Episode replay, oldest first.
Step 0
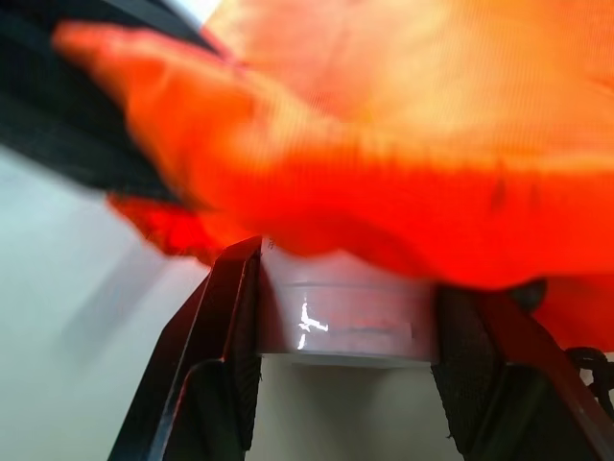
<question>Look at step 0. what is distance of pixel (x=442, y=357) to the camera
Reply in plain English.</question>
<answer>It's 3.0 inches away.</answer>
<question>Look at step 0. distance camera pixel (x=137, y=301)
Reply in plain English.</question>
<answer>That's 4.9 inches.</answer>
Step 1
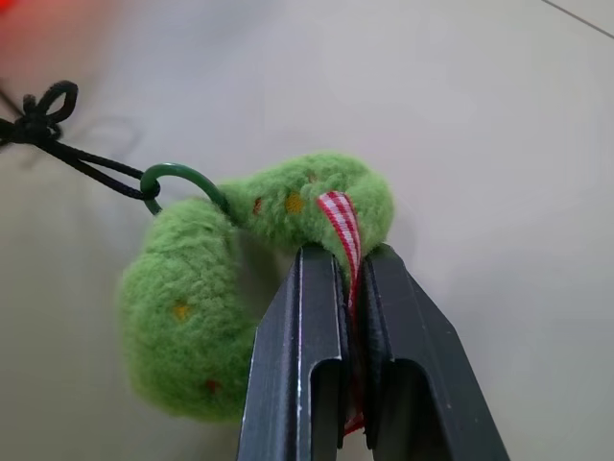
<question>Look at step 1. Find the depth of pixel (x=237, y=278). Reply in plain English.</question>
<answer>It's about 3.5 inches away.</answer>
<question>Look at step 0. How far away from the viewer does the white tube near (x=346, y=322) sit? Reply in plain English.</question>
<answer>Its depth is about 2.7 inches.</answer>
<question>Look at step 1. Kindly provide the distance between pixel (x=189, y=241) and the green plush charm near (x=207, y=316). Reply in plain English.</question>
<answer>approx 0.7 inches</answer>
